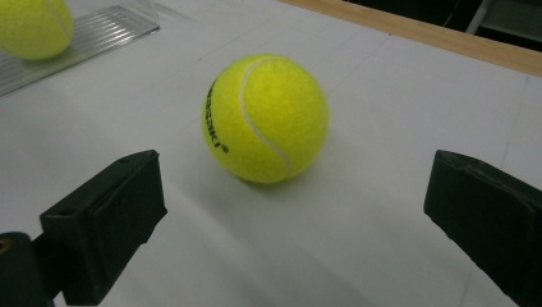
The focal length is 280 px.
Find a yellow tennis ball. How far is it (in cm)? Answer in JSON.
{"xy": [266, 113], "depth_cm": 11.8}
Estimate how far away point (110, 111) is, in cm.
20.5
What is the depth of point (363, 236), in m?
0.140
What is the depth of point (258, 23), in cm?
30.1
